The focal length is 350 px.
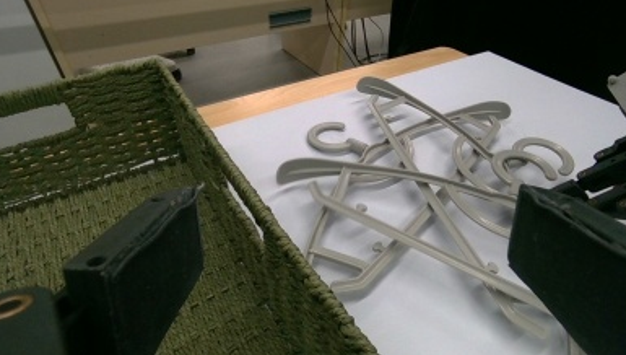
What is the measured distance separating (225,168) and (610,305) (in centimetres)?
19.6

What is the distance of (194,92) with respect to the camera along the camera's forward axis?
1739 mm

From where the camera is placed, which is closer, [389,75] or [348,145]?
[348,145]

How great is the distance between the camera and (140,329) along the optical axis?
0.219 ft

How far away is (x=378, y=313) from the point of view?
0.27 m

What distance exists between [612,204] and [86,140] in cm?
45.2

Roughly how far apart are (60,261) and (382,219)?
0.28m

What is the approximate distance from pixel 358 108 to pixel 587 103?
362 mm

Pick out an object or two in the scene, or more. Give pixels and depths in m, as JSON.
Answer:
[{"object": "basket", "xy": [96, 140], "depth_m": 0.347}]

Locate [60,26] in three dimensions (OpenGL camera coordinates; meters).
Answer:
(-0.809, 0.483, -1.143)

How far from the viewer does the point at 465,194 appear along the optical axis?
374mm

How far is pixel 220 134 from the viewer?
44.9cm

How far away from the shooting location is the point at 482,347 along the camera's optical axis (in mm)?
252

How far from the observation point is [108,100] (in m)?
0.33

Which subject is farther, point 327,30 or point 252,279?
point 327,30

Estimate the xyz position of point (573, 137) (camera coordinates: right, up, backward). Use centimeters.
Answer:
(34.9, 5.3, -46.3)

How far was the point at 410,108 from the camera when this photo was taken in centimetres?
51.2

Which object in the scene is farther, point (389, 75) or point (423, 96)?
point (389, 75)
